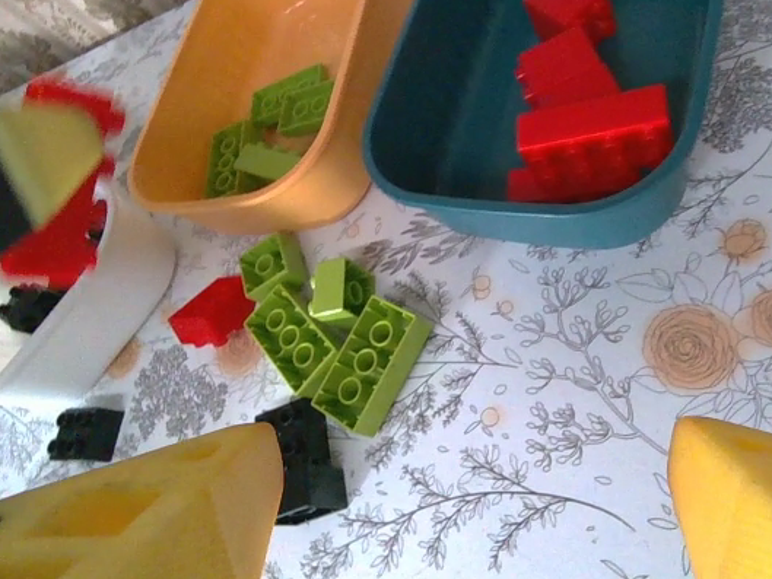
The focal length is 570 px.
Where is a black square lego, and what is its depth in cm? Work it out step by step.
Position in the image: (89, 430)
Edge pixels: (59, 433), (117, 435)
Size in the image = sqrt((117 - 59)**2 + (435 - 433)**2) = 58 px
True size ~ 3.4 cm
Distance from the camera = focal length * true size / size in the image = 570 * 3.4 / 58 = 33.4 cm
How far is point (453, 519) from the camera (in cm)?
25.8
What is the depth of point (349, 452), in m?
0.29
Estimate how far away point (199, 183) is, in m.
0.41
